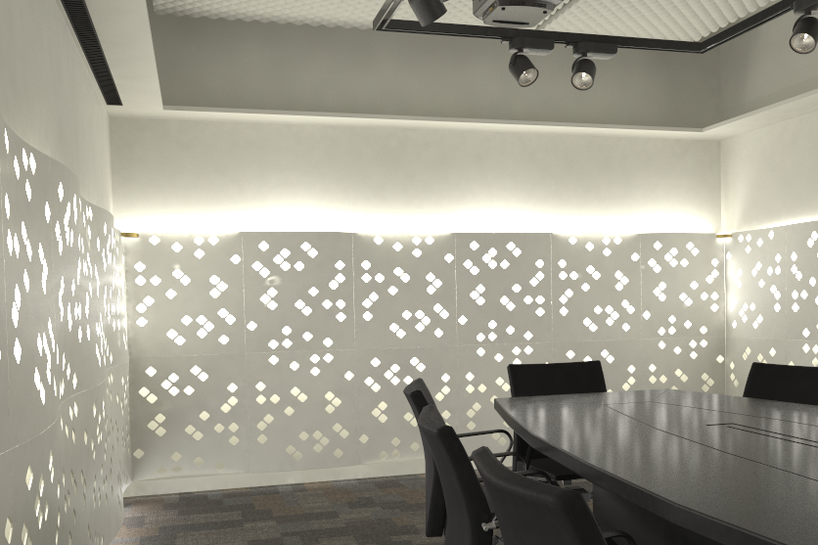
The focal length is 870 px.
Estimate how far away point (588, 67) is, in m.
3.527
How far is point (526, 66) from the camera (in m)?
3.432
